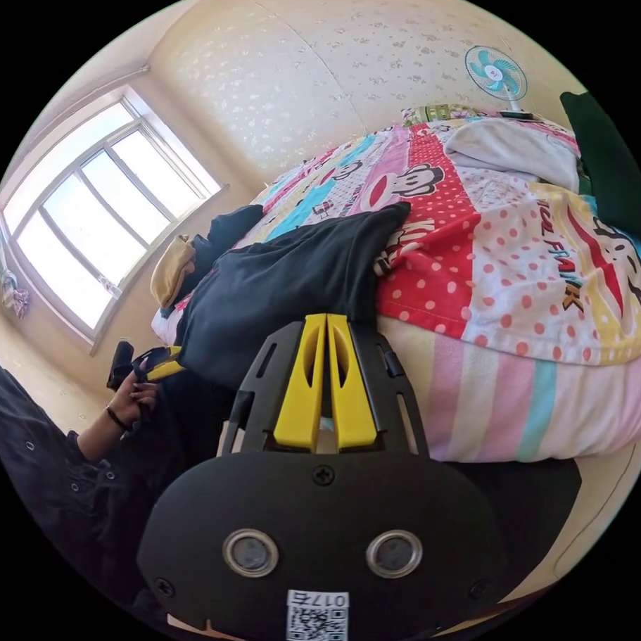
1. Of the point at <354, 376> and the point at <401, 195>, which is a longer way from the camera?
Farther: the point at <401, 195>
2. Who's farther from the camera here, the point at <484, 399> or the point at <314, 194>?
It's the point at <314, 194>.
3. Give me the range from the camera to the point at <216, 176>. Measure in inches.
Its depth is about 58.0 in.
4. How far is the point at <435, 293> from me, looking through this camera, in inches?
That's 5.1 in.
